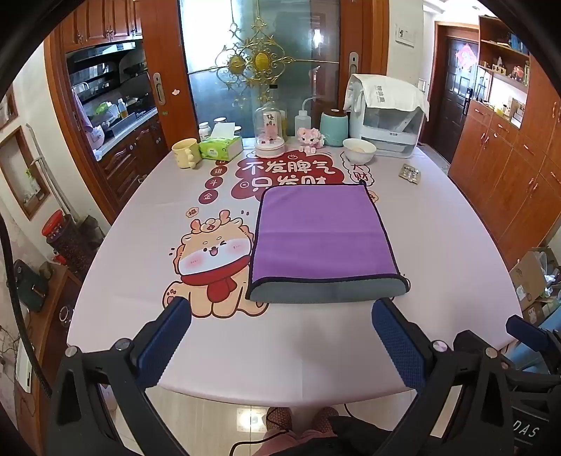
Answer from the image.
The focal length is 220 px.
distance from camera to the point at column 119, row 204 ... 1241 mm
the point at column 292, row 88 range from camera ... 707 mm
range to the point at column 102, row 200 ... 1058 mm
